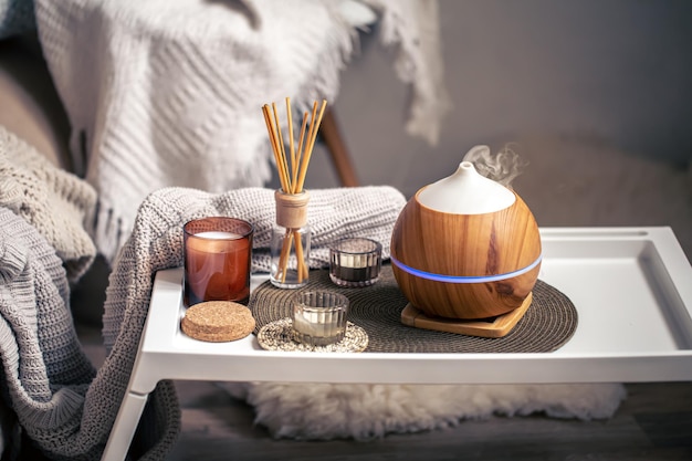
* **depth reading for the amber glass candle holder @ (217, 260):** 1.60 m
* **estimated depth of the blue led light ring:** 1.54 m
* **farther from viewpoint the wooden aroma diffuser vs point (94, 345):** point (94, 345)
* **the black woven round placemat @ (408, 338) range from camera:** 1.56 m
